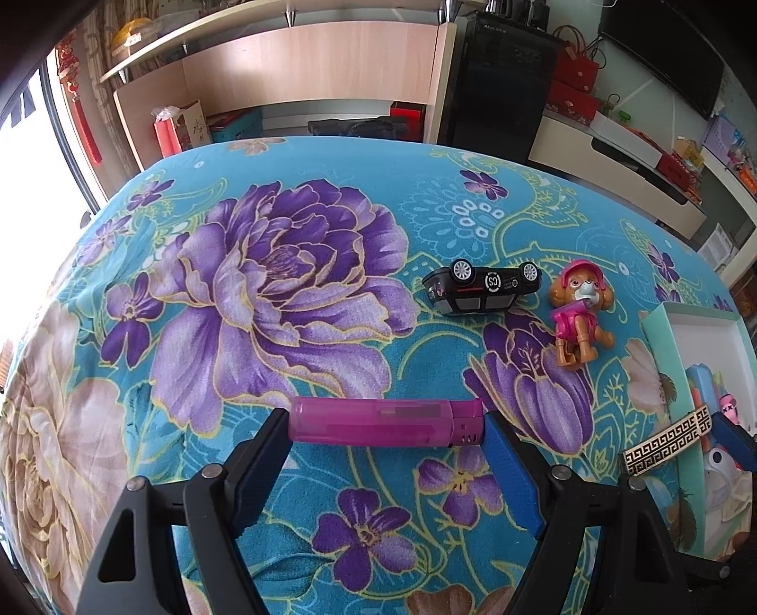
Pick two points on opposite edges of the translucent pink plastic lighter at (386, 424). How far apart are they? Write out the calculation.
Real size ≈ 1.9 cm
Edge pixels: (386, 399), (386, 447)
Apparent size = 447 − 399 = 48 px
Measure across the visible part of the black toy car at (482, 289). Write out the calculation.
Real size ≈ 2.5 cm
Edge pixels: (480, 266), (484, 313)
Apparent size = √((484 − 480)² + (313 − 266)²) = 47 px
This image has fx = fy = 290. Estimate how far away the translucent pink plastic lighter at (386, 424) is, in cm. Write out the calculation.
Distance from the camera = focal length × real size / apparent size = 290 × 1.9 / 48 = 11.5 cm
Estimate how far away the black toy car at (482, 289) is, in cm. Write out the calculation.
Distance from the camera = focal length × real size / apparent size = 290 × 2.5 / 47 = 15.4 cm
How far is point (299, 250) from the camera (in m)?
0.19
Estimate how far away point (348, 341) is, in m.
0.15
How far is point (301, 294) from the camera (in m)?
0.17
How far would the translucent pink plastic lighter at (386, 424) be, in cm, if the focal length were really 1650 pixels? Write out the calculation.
Distance from the camera = focal length × real size / apparent size = 1650 × 1.9 / 48 = 65.3 cm
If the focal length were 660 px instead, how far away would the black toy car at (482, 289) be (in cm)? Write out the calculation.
Distance from the camera = focal length × real size / apparent size = 660 × 2.5 / 47 = 35.1 cm
